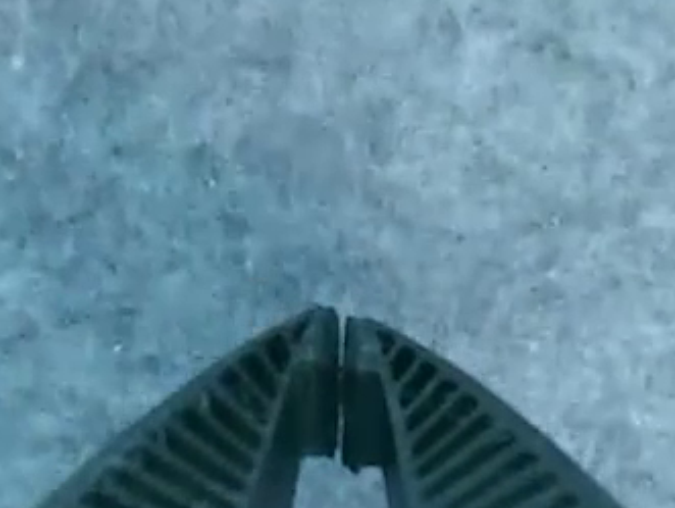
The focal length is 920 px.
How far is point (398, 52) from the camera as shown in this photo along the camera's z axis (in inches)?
5.70

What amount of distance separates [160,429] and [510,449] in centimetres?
3.8

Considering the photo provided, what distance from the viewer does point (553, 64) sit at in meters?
0.142

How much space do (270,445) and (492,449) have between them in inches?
0.96

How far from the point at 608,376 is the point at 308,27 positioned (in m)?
0.072

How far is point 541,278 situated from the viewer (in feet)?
0.458

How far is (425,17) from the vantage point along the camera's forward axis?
145mm

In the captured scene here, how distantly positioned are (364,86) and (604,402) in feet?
0.200

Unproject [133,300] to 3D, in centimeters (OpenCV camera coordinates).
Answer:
(-3.2, 0.7, 14.7)

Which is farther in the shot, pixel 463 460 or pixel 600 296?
pixel 600 296

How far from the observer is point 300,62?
14.7 centimetres

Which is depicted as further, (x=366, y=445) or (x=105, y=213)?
(x=105, y=213)

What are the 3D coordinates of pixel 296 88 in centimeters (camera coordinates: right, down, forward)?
(-0.7, -2.6, 14.7)

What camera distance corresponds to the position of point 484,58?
143 millimetres

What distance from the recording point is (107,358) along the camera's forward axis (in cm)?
14.7

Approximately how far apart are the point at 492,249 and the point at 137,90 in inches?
2.46

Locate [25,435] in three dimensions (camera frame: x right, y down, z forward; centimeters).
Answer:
(-4.7, 2.7, 14.8)

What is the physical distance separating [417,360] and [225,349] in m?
0.039

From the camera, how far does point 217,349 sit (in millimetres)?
145

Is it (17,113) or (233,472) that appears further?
(17,113)

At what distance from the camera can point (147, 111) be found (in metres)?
0.149
